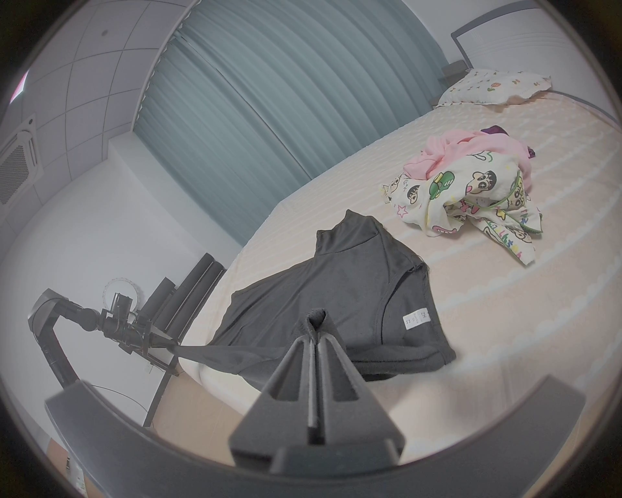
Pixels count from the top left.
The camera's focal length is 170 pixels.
Need to know the nearer one: point x=454, y=308 or point x=174, y=206.
Point x=454, y=308
Given point x=369, y=141 and point x=206, y=171, return the one closer to the camera.
Point x=369, y=141
What is the depth value of point x=200, y=370, in meters?
0.39 metres
From the camera, how far is point x=242, y=105, in meters?
1.26 metres
